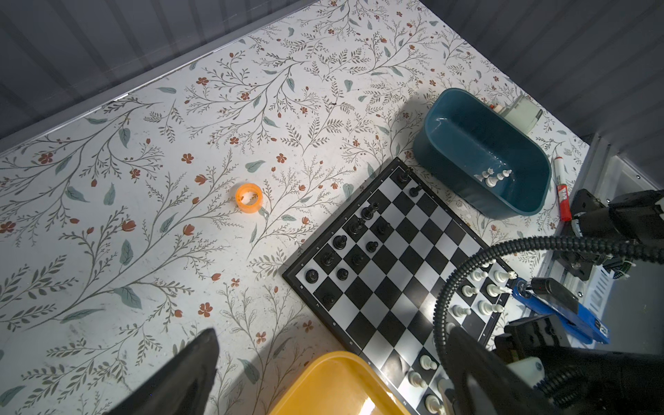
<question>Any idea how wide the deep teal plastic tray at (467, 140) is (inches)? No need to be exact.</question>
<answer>About 7 in across.</answer>
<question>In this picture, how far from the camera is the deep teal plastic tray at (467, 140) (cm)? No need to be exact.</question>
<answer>50 cm or so.</answer>
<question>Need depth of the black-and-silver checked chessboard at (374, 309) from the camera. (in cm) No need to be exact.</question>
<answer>It's roughly 33 cm from the lens.</answer>
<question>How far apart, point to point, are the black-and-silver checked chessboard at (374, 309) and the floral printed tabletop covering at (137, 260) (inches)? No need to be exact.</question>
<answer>About 13 in apart.</answer>
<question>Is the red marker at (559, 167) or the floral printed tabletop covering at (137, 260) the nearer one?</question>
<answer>It's the floral printed tabletop covering.</answer>
